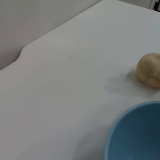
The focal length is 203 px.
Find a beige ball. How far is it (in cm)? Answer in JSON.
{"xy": [150, 70], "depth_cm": 33.8}
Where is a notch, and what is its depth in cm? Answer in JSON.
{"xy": [20, 55], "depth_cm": 42.3}
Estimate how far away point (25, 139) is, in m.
0.277
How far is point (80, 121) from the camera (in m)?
0.301
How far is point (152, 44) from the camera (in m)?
0.457
